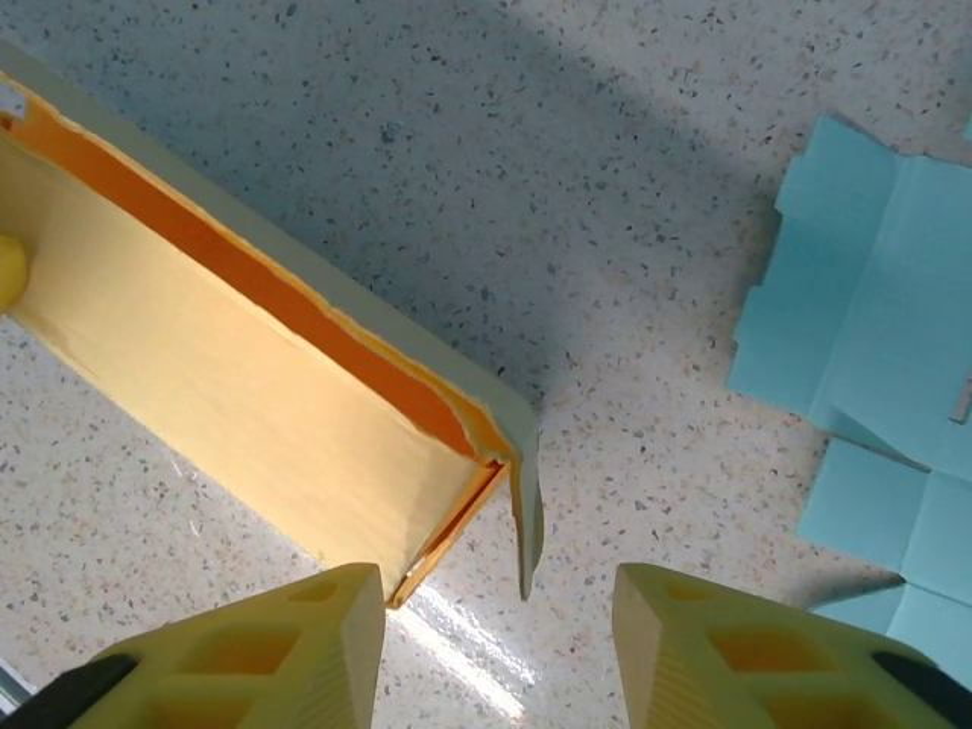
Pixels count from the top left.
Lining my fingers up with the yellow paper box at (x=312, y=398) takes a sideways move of 4.0 cm to the left.
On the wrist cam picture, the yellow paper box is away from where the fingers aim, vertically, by 1.0 cm up.
